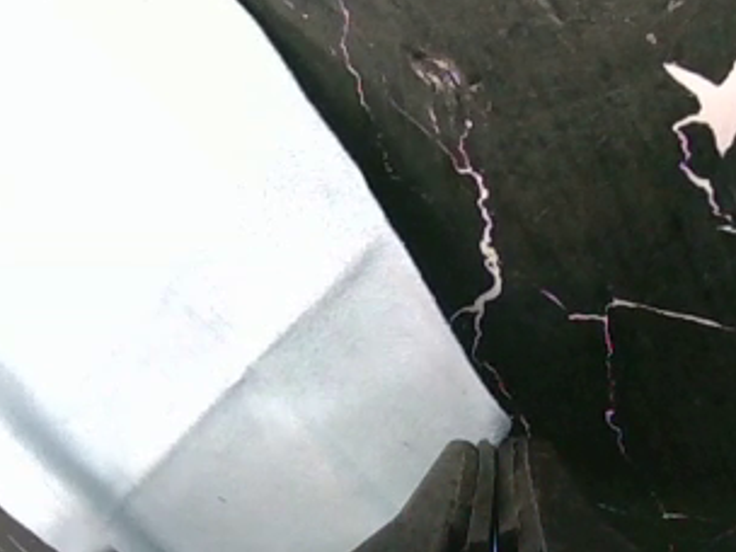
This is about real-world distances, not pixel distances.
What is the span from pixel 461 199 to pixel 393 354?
0.101 feet

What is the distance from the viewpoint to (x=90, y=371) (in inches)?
7.71

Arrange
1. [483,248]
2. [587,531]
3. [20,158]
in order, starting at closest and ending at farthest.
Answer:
[587,531], [483,248], [20,158]

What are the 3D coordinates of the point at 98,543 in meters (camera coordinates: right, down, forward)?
(-0.058, 0.058, 0.214)

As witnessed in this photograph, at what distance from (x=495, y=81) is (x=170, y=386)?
0.089 meters

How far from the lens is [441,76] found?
14.3cm

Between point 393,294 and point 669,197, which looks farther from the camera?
point 393,294

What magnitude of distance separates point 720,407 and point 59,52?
123 millimetres

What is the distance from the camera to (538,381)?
15.6 centimetres

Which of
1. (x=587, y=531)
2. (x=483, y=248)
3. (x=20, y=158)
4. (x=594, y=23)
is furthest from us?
(x=20, y=158)

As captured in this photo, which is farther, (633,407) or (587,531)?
(633,407)

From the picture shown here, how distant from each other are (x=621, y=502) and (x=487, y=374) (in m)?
0.033

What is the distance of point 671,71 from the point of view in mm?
129

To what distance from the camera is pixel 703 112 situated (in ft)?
0.423

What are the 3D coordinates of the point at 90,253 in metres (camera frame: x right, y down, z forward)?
(-0.050, -0.004, 0.184)

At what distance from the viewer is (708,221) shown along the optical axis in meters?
0.134

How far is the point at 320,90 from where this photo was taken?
15.2cm

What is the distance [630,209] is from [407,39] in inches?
1.62

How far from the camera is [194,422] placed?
0.190m

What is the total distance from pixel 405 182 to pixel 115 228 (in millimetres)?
58

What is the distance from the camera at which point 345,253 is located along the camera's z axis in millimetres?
159

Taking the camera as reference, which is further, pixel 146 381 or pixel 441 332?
pixel 146 381

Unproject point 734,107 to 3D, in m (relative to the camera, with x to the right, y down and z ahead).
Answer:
(0.050, -0.023, 0.127)
